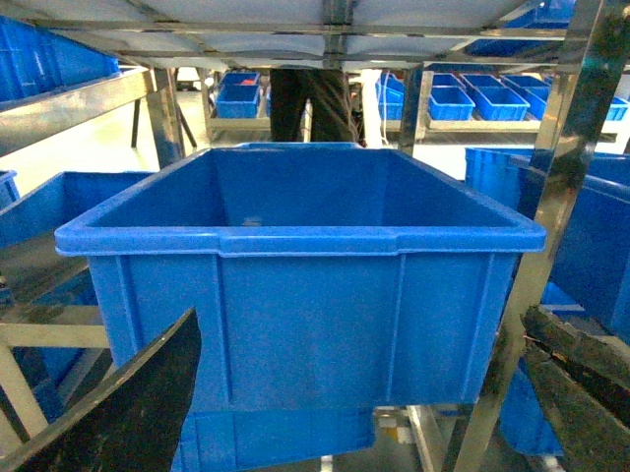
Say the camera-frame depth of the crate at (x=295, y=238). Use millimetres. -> It's 268 mm away.
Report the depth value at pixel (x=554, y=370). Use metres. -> Somewhere near 0.088 m.
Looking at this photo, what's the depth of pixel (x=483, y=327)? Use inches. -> About 12.6 in.
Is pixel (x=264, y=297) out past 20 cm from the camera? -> Yes
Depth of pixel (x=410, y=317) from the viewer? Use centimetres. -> Close to 31.4 cm.
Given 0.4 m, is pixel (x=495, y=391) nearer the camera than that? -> No
